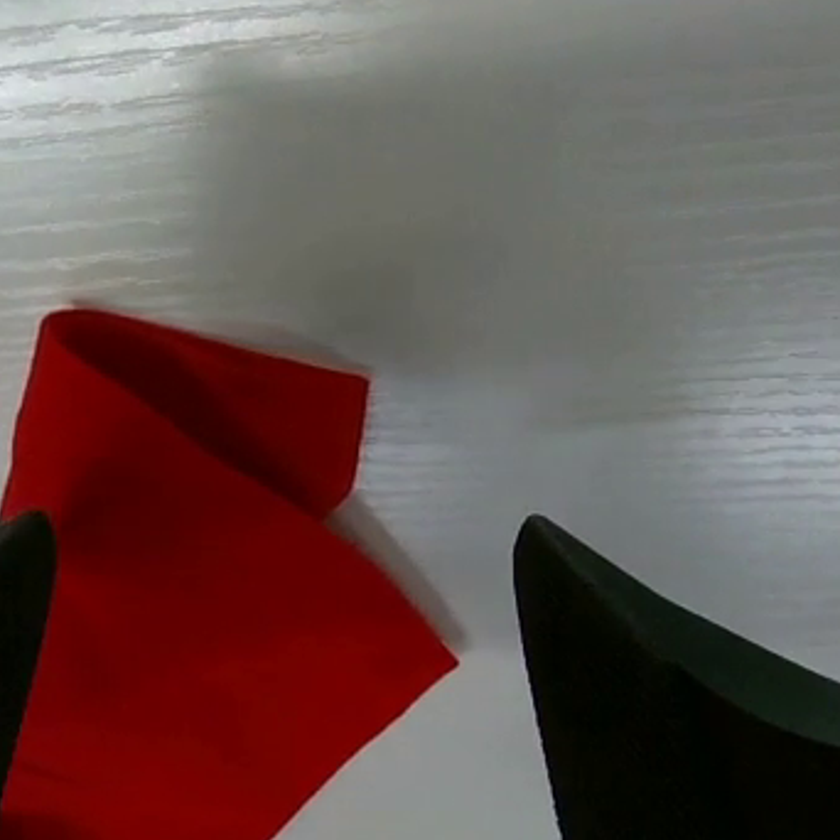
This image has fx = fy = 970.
Quick sanity check: is the red cloth seen at (229, 649) closer than 1.1 inches to the end effector tips? Write 1 for yes and 0 for no.
0
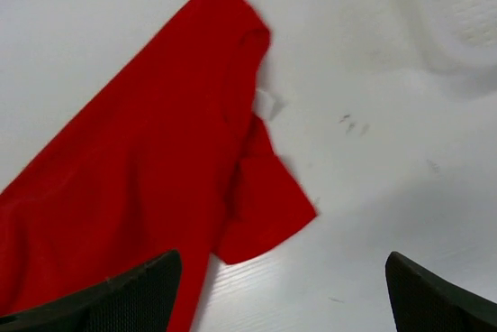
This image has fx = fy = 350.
Quick sanity check: is the white basket seen at (479, 33) closer than 20 inches to the end effector tips? Write 1 for yes and 0 for no.
1
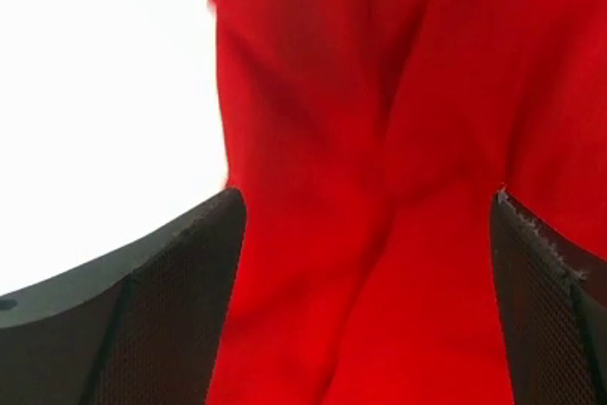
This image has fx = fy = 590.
Quick sanity check: is the red cloth seen at (456, 21) closer than 3 inches to the end effector tips? Write 1 for yes and 0 for no.
0
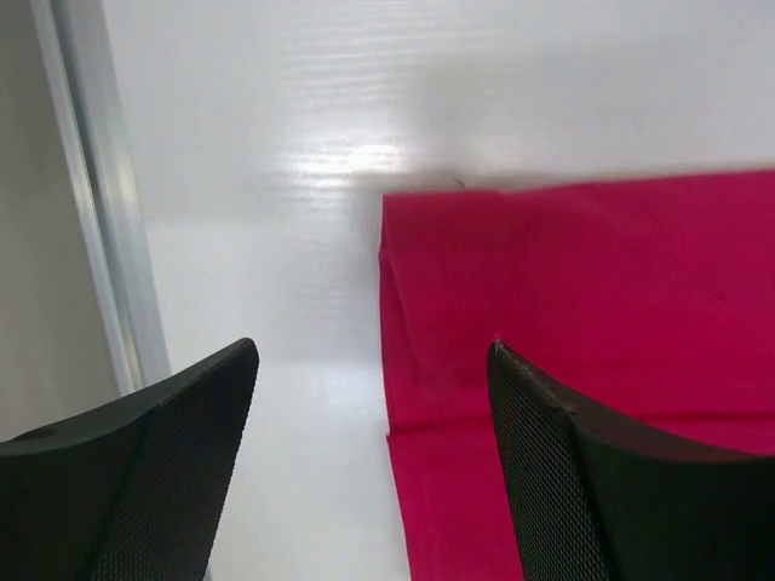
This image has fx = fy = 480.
Quick sanity check: is the maroon cloth seen at (631, 287) closer than 4 inches to the end effector tips? Write 1 for yes and 0 for no.
0
